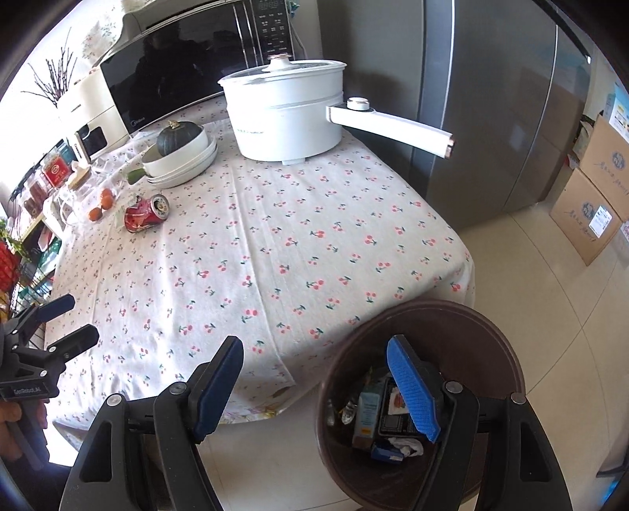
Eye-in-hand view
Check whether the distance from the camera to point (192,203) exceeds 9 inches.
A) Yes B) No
A
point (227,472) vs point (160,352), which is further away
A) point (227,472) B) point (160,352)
A
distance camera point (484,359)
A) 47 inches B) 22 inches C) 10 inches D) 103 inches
C
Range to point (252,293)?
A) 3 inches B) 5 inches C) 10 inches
C
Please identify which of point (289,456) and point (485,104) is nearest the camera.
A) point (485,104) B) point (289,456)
A
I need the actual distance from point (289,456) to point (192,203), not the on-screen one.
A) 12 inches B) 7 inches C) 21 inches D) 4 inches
C
